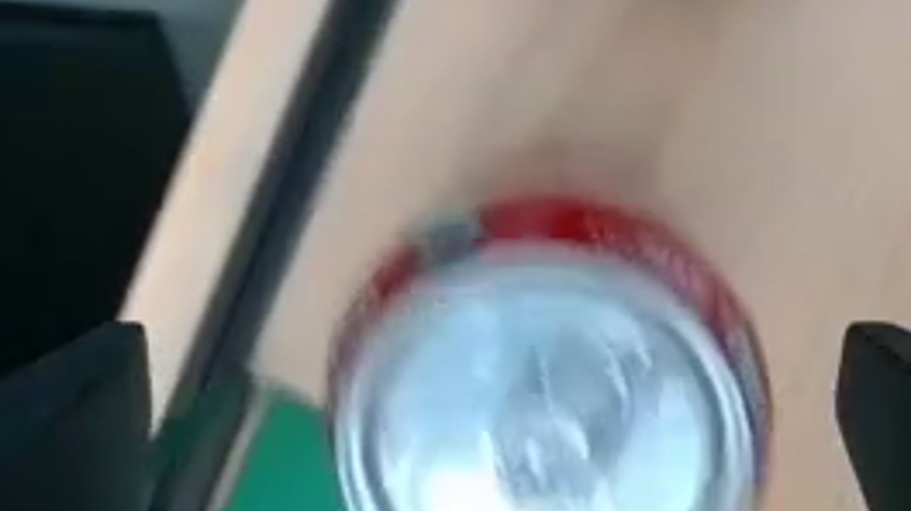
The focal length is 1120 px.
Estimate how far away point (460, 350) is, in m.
0.143
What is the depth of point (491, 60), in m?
0.262
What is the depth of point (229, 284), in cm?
29.8
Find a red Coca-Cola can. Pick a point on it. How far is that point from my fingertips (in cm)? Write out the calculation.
Where the fingertips would meet: pixel (497, 375), depth ≈ 11.0 cm
Red Coca-Cola can: pixel (546, 378), depth ≈ 14.2 cm
Ahead = object depth - fingertip depth = 14.2 - 11.0 = 3.2 cm
Right of the fingertips ≈ 0.9 cm
Down from the fingertips ≈ 0.6 cm
Straight-line distance = sqrt(ahead^2 + right^2 + down^2) = sqrt(3.2^2 + 0.9^2 + 0.6^2) = 3.4 cm
